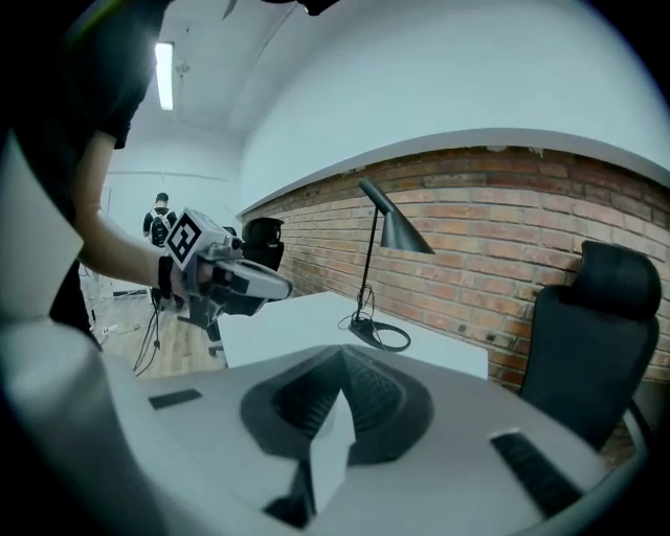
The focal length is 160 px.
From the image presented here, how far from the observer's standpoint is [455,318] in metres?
0.49

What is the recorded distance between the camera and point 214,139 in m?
2.21

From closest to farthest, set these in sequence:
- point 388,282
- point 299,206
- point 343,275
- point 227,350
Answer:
point 227,350 < point 388,282 < point 343,275 < point 299,206

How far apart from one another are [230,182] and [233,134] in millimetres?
1154

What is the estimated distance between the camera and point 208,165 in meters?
2.30

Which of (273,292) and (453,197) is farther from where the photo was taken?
(453,197)

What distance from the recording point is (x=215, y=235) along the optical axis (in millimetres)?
187

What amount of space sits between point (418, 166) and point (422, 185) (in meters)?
0.09

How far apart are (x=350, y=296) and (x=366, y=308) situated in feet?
0.49

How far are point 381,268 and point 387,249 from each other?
0.09m

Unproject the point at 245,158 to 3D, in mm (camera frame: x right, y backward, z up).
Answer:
(-1746, -2320, 1968)

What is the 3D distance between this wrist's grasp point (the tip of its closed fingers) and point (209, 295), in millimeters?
187

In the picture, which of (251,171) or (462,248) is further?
(251,171)

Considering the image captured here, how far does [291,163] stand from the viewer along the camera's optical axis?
40.92 inches

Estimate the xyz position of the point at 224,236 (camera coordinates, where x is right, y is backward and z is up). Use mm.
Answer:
(-180, -211, 46)

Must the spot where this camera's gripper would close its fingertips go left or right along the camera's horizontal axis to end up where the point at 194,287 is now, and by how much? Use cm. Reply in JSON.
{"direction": "left", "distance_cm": 17.4}

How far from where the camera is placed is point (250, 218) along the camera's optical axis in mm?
2345

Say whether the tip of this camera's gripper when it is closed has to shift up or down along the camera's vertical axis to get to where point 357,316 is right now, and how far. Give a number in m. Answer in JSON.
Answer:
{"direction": "down", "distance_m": 0.126}

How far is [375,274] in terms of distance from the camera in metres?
0.74

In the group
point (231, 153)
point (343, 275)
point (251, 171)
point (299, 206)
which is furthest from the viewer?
point (231, 153)

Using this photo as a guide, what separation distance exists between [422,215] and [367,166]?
1.295ft

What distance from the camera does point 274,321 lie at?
20.84 inches

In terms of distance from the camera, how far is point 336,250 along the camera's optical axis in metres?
0.93

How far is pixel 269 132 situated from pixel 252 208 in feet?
3.49

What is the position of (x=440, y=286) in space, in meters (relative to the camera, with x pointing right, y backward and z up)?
(0.373, -0.535, -0.077)

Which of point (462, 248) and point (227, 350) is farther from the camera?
point (462, 248)

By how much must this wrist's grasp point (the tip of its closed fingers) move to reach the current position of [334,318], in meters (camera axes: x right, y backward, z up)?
(-0.017, -0.499, -0.156)
